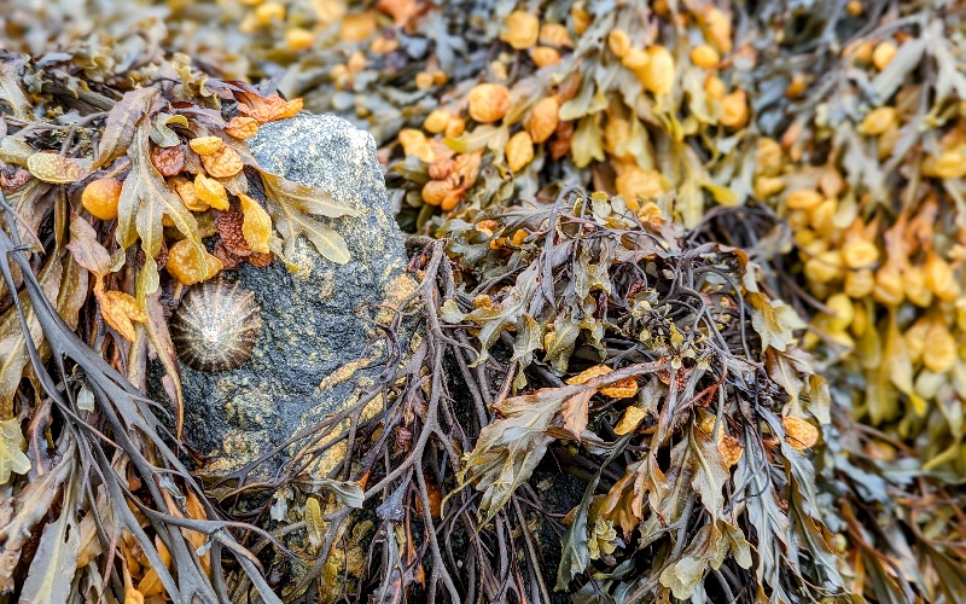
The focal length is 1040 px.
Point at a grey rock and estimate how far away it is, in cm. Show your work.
Pixel: (304, 307)
Endpoints: (257, 474), (362, 133)
Size in the image = √((362 - 257)² + (474 - 133)²) = 357 px
Physical size ≈ 16.2 cm
Depth = focal length · physical size / size in the image = 1040 · 16.2 / 357 = 47.2 cm
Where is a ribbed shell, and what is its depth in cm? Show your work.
Pixel: (216, 326)
Endpoints: (188, 365), (242, 288)
Size in the image = √((242 - 188)² + (365 - 288)²) = 94 px
Physical size ≈ 4.1 cm
Depth = focal length · physical size / size in the image = 1040 · 4.1 / 94 = 45.4 cm
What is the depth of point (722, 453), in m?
0.448
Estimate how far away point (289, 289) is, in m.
0.469
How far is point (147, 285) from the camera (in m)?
0.430
